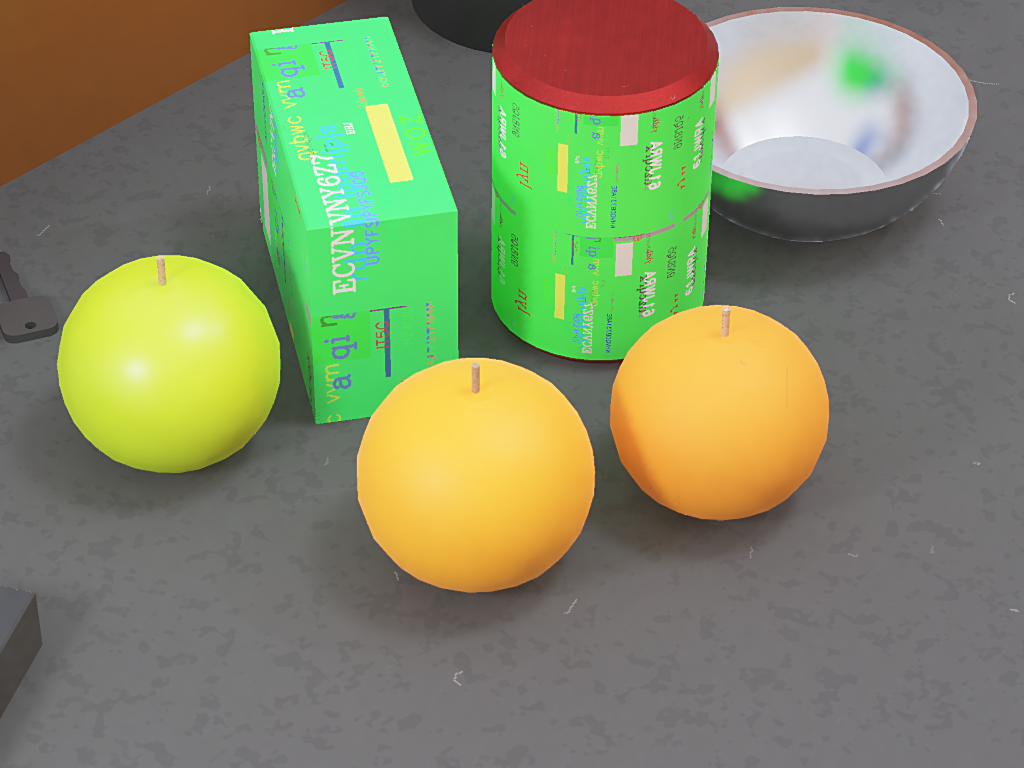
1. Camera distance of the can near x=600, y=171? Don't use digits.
Ninety-four centimetres.
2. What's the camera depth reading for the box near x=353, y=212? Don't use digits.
Ninety-two centimetres.
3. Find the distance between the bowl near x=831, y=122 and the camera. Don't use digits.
One hundred nine centimetres.
